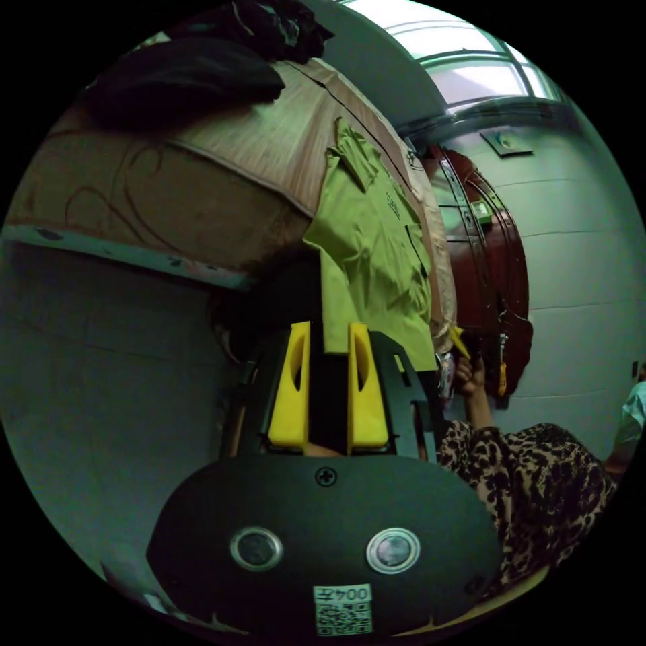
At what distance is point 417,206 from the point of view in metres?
1.009

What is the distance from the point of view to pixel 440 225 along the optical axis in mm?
1190

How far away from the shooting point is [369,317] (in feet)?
1.487

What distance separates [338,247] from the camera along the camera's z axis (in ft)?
1.144

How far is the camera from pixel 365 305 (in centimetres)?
43.7

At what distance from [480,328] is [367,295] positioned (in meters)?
1.126

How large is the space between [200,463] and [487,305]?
6.051ft

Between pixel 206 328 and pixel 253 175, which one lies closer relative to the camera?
pixel 253 175

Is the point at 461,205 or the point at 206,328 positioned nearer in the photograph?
the point at 206,328

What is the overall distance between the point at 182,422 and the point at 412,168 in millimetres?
2309

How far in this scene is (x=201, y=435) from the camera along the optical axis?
1.900ft

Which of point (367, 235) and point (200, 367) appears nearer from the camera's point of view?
point (367, 235)

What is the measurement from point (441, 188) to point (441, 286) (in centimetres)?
112.8

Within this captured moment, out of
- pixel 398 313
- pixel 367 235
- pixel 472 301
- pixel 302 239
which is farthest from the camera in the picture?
pixel 472 301

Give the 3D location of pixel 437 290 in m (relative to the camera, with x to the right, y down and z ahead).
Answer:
(0.689, -0.231, 1.019)

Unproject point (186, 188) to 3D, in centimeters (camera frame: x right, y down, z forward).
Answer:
(-19.3, -19.6, 17.7)

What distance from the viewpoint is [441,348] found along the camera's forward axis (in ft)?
3.524

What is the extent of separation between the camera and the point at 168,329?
56.1cm

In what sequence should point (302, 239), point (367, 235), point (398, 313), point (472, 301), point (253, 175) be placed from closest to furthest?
point (253, 175) → point (302, 239) → point (367, 235) → point (398, 313) → point (472, 301)

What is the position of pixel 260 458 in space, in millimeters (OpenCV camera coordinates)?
(-20, 41, 49)

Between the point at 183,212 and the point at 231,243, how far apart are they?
100mm

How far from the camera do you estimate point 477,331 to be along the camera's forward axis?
1036 mm

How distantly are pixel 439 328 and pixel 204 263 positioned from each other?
1156 millimetres
